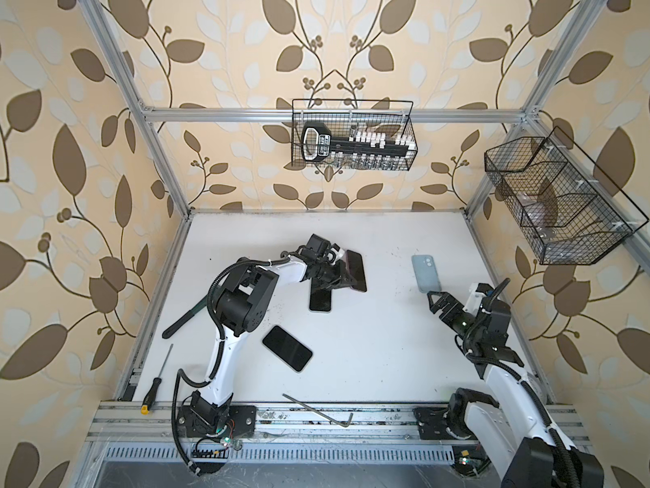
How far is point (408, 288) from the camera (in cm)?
99.9
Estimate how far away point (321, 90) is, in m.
0.887
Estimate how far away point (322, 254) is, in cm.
87.4
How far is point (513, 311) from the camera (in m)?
1.000
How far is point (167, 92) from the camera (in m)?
0.900
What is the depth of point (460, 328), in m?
0.736
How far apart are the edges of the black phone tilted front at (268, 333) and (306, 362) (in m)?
0.142
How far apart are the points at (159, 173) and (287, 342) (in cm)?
75.3
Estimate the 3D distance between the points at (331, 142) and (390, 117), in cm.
22.5
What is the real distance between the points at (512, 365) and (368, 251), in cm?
58.1
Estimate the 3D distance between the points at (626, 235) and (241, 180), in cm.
107.6
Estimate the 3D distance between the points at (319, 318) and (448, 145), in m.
0.732
